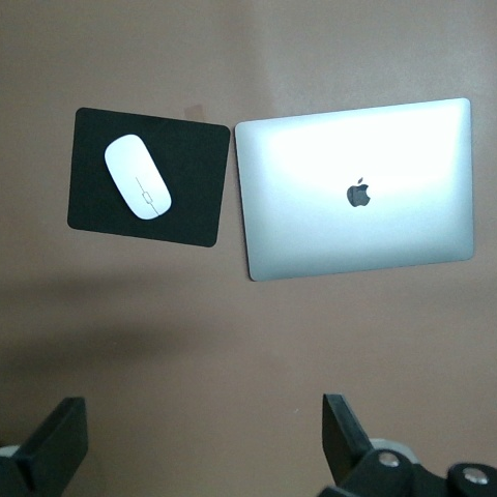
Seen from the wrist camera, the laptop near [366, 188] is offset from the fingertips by 7.3 inches to the right.
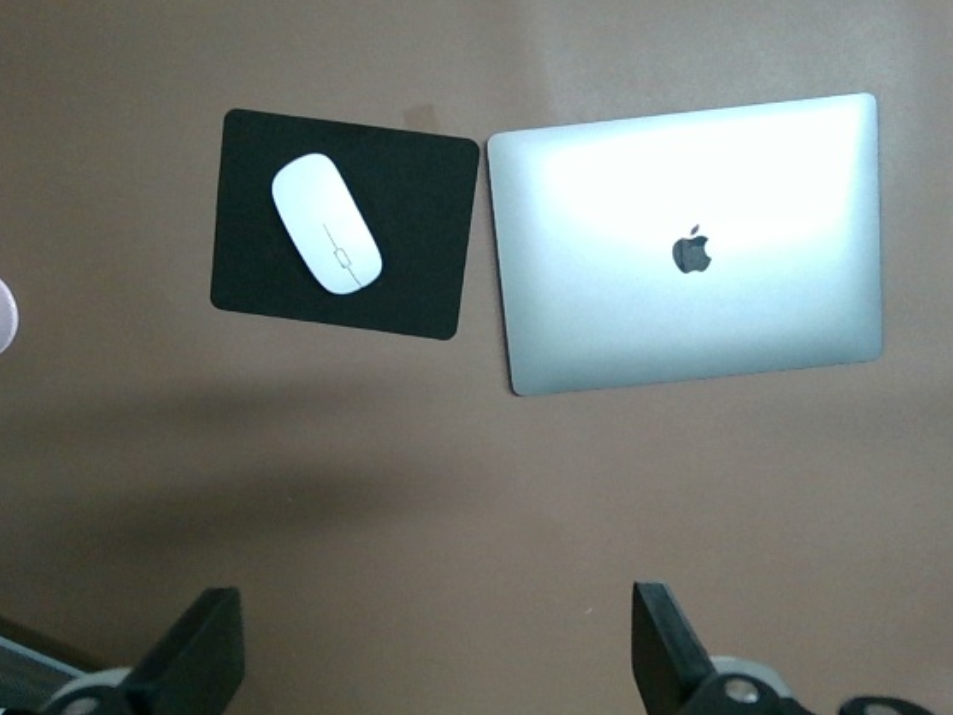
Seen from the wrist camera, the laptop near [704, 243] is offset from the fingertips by 7.3 inches to the right.
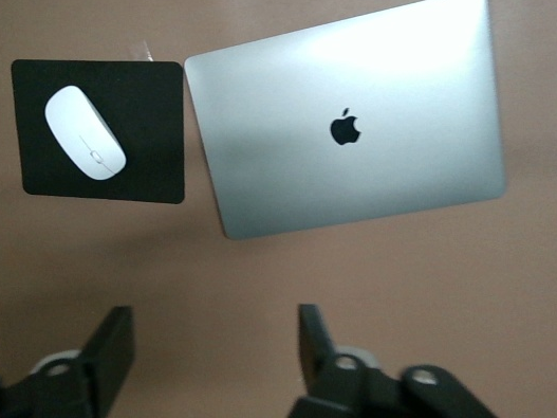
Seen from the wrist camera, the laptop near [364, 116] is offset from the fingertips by 5.4 inches to the right.
